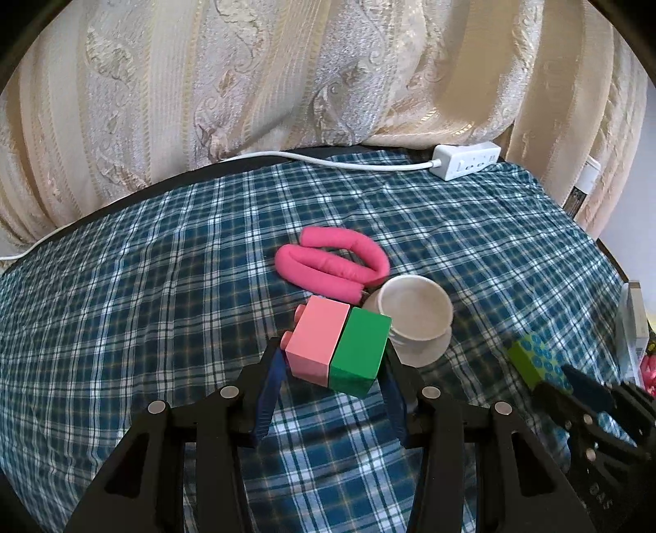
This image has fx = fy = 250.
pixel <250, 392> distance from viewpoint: 3 in
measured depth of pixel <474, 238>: 9 in
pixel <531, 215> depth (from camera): 11 in
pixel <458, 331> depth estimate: 6 in
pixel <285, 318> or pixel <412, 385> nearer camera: pixel <412, 385>
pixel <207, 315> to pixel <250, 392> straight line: 4 in
